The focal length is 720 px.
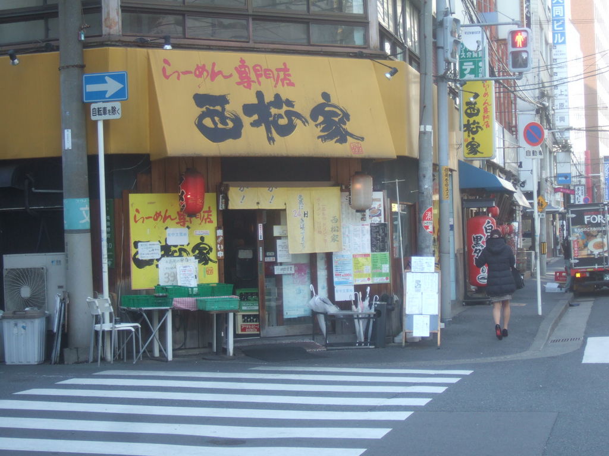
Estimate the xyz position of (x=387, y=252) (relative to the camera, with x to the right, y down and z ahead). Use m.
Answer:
(1.51, 0.44, 13.07)

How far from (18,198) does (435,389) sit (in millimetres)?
7532

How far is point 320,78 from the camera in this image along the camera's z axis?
1220cm

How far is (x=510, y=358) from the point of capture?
11273 millimetres

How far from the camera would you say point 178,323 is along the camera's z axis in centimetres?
1188

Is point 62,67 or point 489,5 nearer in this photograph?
point 62,67

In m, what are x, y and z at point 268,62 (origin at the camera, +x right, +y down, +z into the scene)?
(-0.60, -2.77, 11.99)

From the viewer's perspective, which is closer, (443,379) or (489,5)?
(443,379)

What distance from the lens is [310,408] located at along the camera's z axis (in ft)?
25.9

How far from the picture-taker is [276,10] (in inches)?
494

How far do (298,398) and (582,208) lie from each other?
653 inches

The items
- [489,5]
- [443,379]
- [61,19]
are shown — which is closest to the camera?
[443,379]

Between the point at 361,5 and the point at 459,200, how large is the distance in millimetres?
8175

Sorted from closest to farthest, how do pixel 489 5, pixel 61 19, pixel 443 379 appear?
pixel 443 379
pixel 61 19
pixel 489 5

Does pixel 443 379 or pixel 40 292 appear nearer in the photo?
pixel 443 379

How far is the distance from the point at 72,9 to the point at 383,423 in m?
8.05

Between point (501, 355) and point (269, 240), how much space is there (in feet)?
14.3

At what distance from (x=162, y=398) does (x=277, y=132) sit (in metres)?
4.91

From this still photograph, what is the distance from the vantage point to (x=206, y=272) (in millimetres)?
12031

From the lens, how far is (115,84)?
35.7 feet

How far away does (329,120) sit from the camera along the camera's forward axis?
39.3 ft

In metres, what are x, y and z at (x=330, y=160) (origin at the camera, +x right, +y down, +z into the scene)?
(0.46, -1.20, 12.84)

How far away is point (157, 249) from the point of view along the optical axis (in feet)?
38.4
